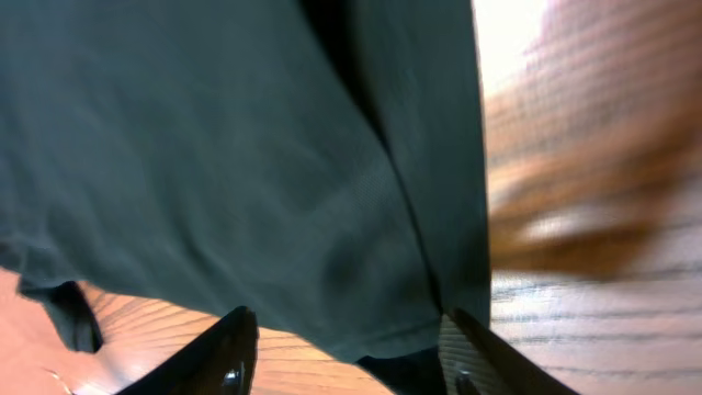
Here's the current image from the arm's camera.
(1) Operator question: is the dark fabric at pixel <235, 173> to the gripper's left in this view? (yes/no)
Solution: yes
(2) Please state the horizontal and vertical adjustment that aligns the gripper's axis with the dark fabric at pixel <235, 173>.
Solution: Go 1.7 inches left and 0.9 inches up.
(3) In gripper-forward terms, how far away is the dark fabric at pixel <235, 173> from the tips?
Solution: It's 2.2 inches.
